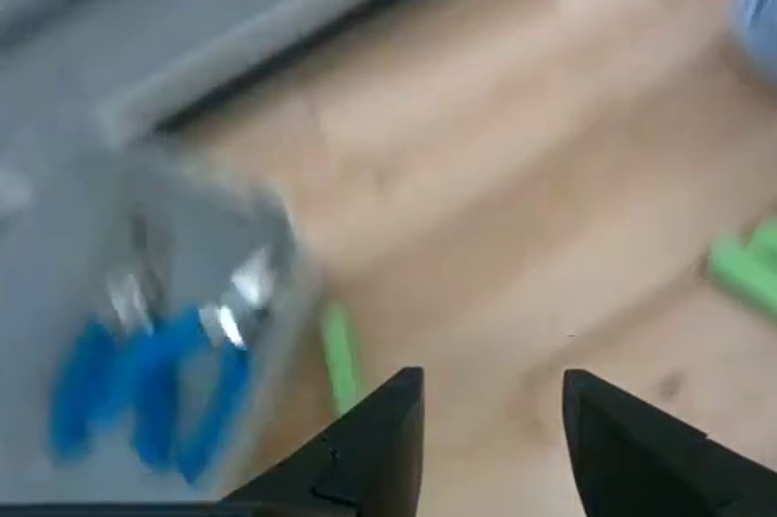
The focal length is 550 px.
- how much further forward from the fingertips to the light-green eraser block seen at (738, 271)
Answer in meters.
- Close to 0.188 meters.
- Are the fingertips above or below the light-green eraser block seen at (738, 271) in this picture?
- The fingertips appear below the light-green eraser block seen at (738, 271) in the picture.
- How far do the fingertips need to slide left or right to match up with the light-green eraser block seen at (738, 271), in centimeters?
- 15.0 centimeters right.
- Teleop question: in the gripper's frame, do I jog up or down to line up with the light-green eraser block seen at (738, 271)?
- Shift down.
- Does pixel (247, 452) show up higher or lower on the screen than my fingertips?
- In the picture, pixel (247, 452) appears lower than the fingertips.
